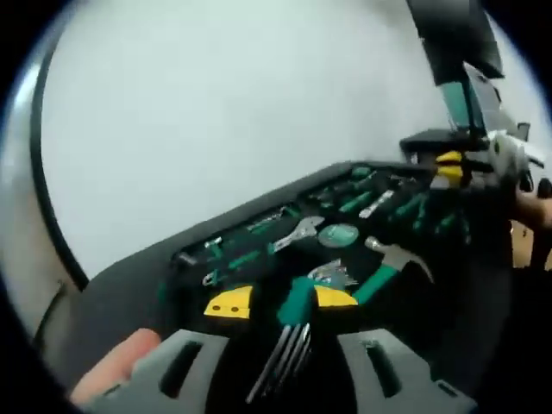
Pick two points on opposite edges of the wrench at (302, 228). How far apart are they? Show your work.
Real span ≈ 8.0 cm
Edges: (276, 240), (324, 220)
Apparent span = √((324 − 276)² + (240 − 220)²) = 52 px
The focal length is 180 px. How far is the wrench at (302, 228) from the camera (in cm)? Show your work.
Depth = focal length × real span ÷ apparent span = 180 × 8.0 ÷ 52 = 27.7 cm
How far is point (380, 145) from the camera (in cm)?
94.2
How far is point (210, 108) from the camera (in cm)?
49.1
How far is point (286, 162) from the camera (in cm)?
66.5
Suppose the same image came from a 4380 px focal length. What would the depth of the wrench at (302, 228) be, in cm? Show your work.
Depth = focal length × real span ÷ apparent span = 4380 × 8.0 ÷ 52 = 673.8 cm
